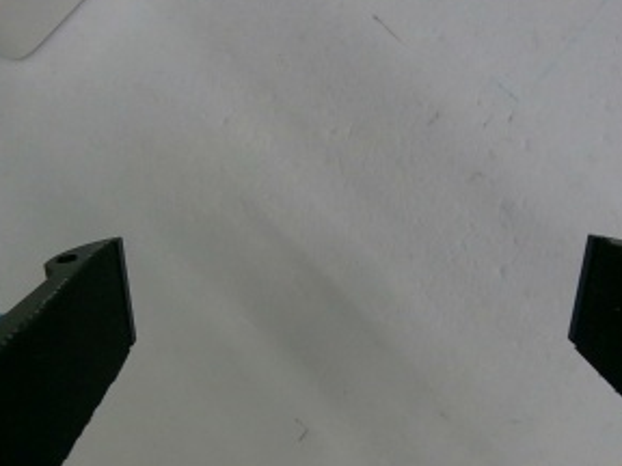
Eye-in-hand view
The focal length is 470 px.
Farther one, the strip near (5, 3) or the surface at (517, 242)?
The surface at (517, 242)

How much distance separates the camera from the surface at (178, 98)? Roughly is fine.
174 millimeters

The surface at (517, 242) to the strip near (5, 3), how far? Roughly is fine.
196 millimeters

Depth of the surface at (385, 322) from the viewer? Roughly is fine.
176 millimeters

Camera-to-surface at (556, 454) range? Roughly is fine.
178 millimeters

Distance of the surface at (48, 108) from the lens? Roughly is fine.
171 millimeters

